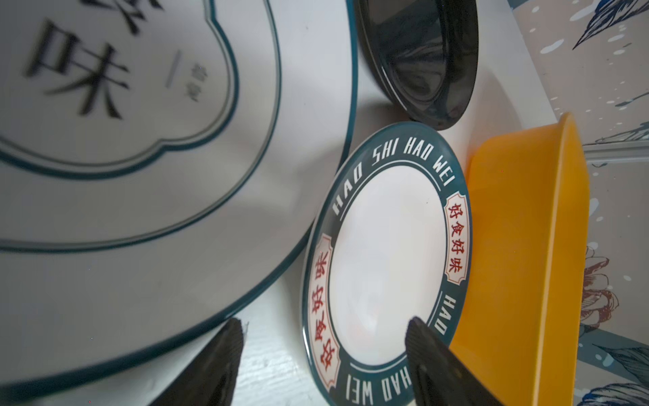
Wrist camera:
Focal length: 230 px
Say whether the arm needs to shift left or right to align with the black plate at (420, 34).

right

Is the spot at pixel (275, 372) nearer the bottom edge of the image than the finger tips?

yes

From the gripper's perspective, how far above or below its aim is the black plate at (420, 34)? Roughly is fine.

114 millimeters up

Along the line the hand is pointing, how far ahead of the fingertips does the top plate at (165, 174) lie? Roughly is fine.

17 millimeters

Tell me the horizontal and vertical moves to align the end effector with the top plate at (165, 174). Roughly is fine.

59 millimeters to the left, 57 millimeters up

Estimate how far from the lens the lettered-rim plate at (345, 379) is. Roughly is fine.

129 millimeters

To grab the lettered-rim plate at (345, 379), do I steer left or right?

right

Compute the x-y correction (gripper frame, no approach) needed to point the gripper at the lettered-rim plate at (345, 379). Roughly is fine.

13 millimeters to the right, 56 millimeters down

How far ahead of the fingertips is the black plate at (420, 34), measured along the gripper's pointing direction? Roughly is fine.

147 millimeters

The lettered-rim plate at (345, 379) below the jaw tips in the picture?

yes

